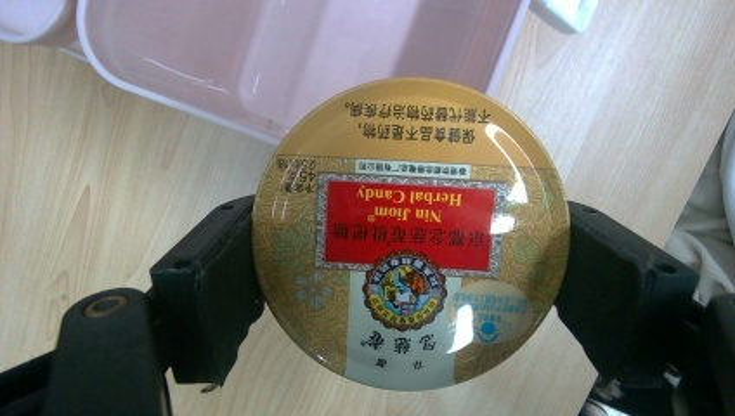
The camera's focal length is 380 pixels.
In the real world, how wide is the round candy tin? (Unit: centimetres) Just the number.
6.9
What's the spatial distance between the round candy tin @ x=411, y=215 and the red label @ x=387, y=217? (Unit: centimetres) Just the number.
0.5
